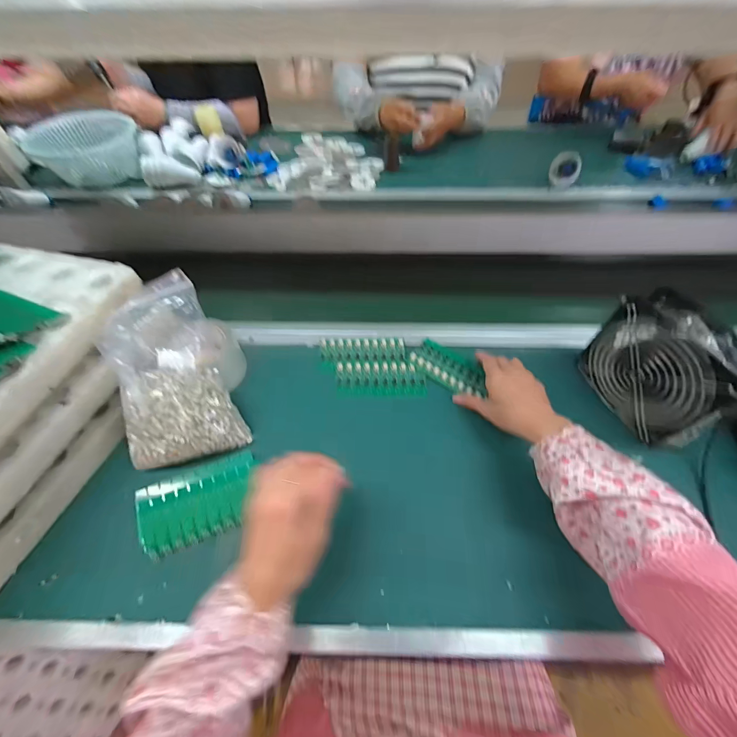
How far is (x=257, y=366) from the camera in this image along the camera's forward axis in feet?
1.647

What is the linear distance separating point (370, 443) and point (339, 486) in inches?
7.48

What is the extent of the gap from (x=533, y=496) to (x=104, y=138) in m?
1.228

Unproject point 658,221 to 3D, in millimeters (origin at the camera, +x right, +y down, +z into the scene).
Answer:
(666, -338, 754)

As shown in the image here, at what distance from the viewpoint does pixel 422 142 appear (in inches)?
35.92

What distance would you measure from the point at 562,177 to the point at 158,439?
3.425 ft

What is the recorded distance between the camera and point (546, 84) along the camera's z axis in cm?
107.0

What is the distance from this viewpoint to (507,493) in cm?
43.0

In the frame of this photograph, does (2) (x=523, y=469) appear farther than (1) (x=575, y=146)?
No

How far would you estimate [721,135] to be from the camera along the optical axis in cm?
86.0

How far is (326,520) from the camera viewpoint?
11.39 inches

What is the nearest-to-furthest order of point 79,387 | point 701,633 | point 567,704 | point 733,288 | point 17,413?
point 701,633
point 17,413
point 79,387
point 733,288
point 567,704

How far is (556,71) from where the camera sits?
40.71 inches

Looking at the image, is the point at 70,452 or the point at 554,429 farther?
the point at 70,452

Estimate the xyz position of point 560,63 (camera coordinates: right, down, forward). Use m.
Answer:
(0.595, -0.945, 1.018)

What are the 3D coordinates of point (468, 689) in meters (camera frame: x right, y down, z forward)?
(0.129, 0.415, 0.424)

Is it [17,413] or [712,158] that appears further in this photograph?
[712,158]

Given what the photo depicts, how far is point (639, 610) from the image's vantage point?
26.4 centimetres

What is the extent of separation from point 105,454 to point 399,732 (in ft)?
1.649

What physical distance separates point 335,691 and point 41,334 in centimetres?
56.3

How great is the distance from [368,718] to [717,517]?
565 millimetres

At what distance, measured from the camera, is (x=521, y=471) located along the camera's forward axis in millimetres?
423

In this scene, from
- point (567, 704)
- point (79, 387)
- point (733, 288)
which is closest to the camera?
point (79, 387)
